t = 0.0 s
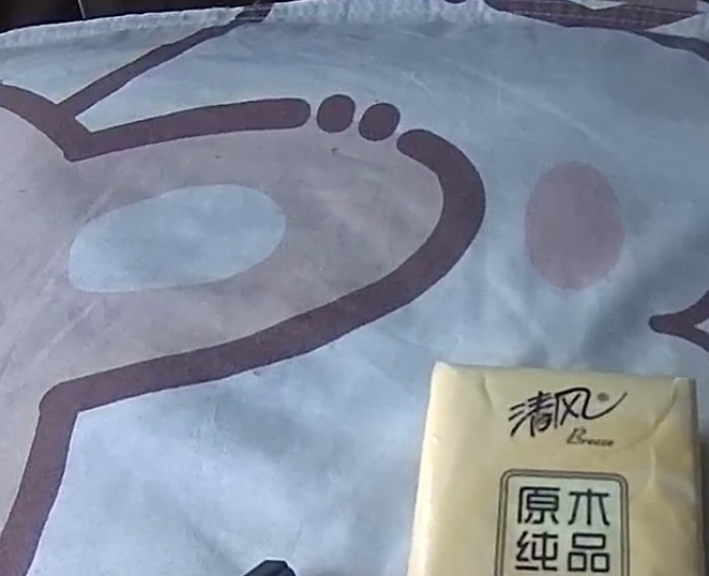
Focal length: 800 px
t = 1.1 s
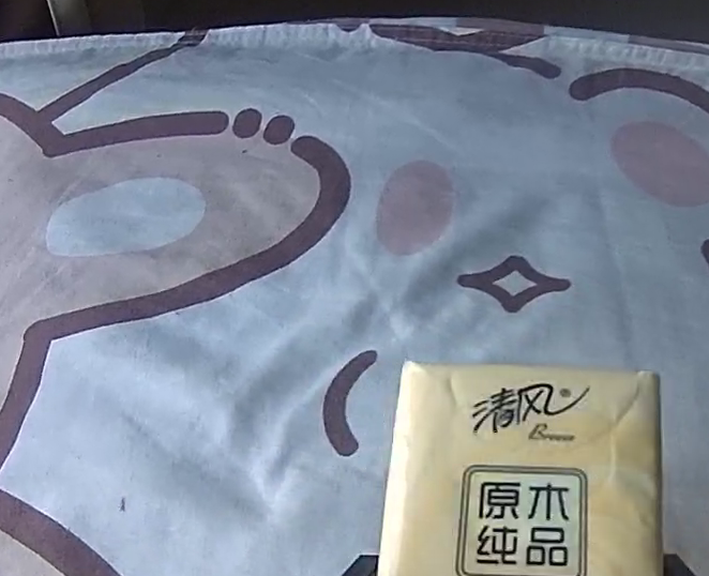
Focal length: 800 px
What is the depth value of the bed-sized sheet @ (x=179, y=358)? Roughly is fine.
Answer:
approx. 261 millimeters
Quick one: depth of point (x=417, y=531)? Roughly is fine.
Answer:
approx. 132 millimeters
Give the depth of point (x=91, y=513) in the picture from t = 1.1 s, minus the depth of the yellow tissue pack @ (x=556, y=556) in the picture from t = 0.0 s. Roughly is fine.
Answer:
101 millimeters
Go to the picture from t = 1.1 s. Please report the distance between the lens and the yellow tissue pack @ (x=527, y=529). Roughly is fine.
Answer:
approx. 129 millimeters
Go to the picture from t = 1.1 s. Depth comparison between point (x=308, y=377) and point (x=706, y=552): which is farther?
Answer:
point (x=308, y=377)
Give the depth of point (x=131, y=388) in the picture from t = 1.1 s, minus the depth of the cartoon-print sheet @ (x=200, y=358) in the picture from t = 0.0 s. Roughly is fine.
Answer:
57 millimeters
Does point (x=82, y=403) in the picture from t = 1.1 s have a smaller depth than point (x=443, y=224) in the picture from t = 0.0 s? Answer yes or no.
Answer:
no
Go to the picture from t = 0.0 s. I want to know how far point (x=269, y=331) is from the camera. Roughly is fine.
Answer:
approx. 202 millimeters
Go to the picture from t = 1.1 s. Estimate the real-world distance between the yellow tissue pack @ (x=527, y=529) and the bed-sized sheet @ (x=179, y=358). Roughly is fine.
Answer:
approx. 160 millimeters
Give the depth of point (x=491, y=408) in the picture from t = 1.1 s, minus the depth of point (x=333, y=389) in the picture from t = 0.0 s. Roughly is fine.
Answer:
-43 millimeters
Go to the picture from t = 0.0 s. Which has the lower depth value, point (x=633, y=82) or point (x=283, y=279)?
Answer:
point (x=283, y=279)
